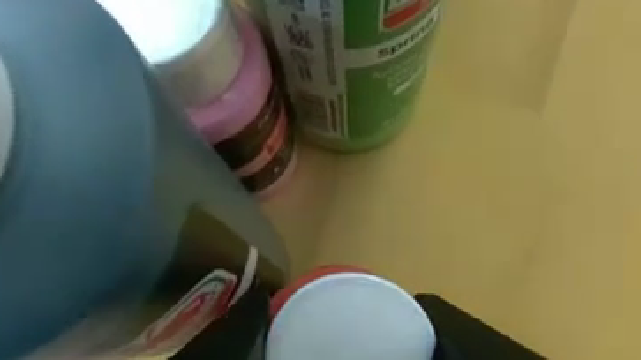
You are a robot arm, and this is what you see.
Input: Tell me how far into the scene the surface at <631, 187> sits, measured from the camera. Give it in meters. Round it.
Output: 0.19 m
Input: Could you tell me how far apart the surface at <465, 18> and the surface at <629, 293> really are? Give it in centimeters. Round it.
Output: 11 cm
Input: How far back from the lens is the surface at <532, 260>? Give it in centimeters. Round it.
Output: 19 cm
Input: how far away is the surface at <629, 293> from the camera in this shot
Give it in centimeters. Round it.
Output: 18 cm
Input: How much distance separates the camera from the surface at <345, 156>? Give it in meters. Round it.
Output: 0.20 m
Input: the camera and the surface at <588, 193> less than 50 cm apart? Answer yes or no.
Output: yes
